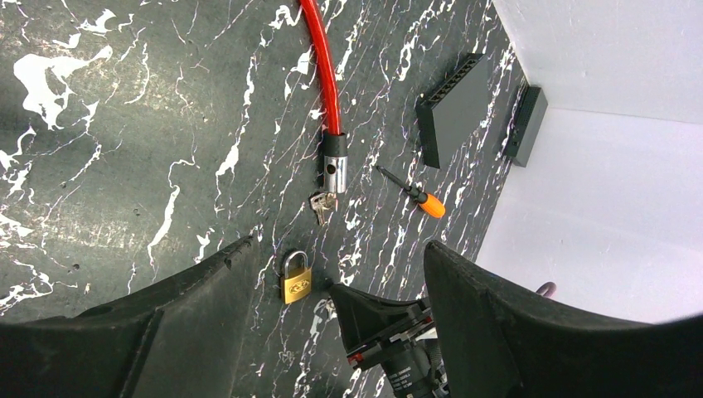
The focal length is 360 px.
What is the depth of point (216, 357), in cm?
10.3
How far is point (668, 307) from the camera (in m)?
0.672
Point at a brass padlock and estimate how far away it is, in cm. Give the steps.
Location: (296, 279)
Edges: (295, 251), (295, 300)
Size in pixels = 300 - 251 = 49 px
True size ~ 5.4 cm
Distance = focal length * true size / size in pixels = 360 * 5.4 / 49 = 39.7 cm
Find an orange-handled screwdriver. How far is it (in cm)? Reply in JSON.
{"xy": [430, 205], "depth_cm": 54.4}
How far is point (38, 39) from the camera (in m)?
0.188
